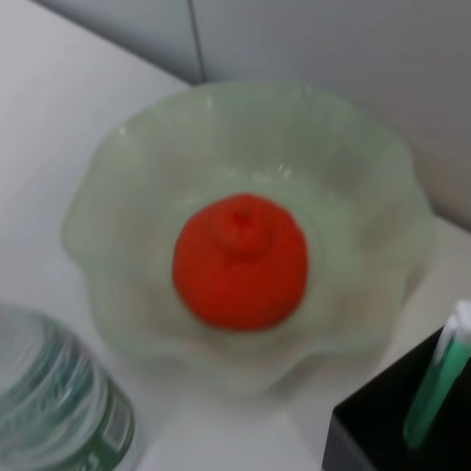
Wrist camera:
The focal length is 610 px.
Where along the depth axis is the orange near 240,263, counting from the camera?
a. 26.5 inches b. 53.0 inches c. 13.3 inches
c. 13.3 inches

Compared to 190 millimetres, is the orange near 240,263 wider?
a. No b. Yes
a. No

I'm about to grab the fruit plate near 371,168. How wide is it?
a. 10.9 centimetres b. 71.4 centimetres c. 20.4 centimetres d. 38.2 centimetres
c. 20.4 centimetres

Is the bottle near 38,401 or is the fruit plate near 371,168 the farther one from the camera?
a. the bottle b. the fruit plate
b. the fruit plate

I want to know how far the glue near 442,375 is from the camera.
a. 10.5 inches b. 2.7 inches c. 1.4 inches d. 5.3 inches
a. 10.5 inches

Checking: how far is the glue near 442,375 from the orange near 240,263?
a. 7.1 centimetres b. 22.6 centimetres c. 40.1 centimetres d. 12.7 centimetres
d. 12.7 centimetres

